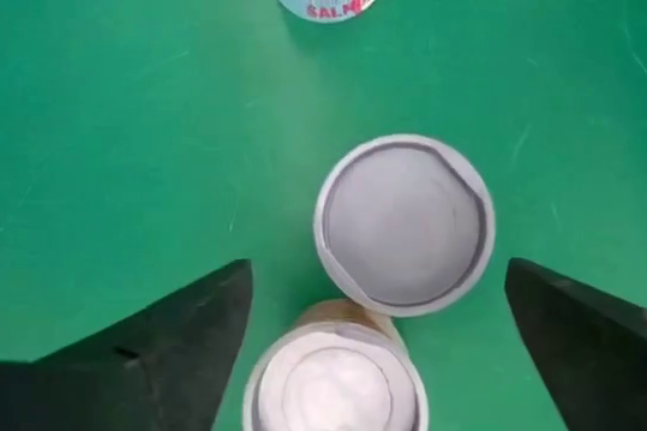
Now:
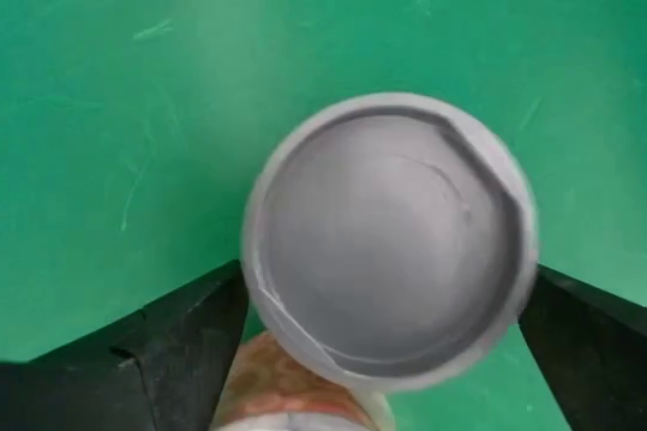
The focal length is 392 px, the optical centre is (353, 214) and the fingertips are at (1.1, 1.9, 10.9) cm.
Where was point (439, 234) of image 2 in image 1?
[435, 222]
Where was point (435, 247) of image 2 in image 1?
[433, 230]
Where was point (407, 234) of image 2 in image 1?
[418, 223]
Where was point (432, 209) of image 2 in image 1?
[431, 206]
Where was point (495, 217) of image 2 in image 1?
[472, 212]
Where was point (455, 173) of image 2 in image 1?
[448, 184]
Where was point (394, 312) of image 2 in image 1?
[409, 272]
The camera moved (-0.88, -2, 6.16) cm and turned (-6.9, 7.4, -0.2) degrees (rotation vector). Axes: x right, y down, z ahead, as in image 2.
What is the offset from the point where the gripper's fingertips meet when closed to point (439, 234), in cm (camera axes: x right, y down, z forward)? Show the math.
Same point in image 1: (435, 222)
Lens distortion: small
Without the rotation = (435, 222) rotated by (6.9, -7.4, 0.2) degrees = (384, 175)
Shift in y = 175 - 234 = -59 px
Pixels from centre = 175 - 214 = -39 px
Depth = (focal length * move down - pixels from centre * move ahead) / shift = (392 * (-2) - (-39) * 6.16) / (-59) = (-784 - (-240.24)) / (-59) = -543.76 / (-59) = 9.2 cm
Right of the camera = (x - centre x) * depth / focal length = (439 - 353) * 9.2 / 392 = 2.0 cm
Down from the camera = (y - centre y) * depth / focal length = (234 - 214) * 9.2 / 392 = 0.5 cm
Offset = (right, down, depth) - fingertips = (2.0, 0.5, 9.2) - (1.1, 1.9, 10.9) = (0.9, -1.4, -1.7) cm
Between the fingers? no
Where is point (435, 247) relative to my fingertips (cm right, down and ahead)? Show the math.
Same point in image 1: (433, 230)
Lens distortion: small
Without the rotation = (433, 230) rotated by (6.9, -7.4, 0.2) degrees = (381, 183)
Shift in y = 183 - 247 = -64 px
Pixels from centre = 183 - 214 = -31 px
Depth = (focal length * move down - pixels from centre * move ahead) / shift = (392 * (-2) - (-31) * 6.16) / (-64) = (-784 - (-190.96)) / (-64) = -593.04 / (-64) = 9.3 cm
Right of the camera = (x - centre x) * depth / focal length = (435 - 353) * 9.3 / 392 = 1.9 cm
Down from the camera = (y - centre y) * depth / focal length = (247 - 214) * 9.3 / 392 = 0.8 cm
Offset = (right, down, depth) - fingertips = (1.9, 0.8, 9.3) - (1.1, 1.9, 10.9) = (0.8, -1.1, -1.6) cm
Between the fingers? maybe
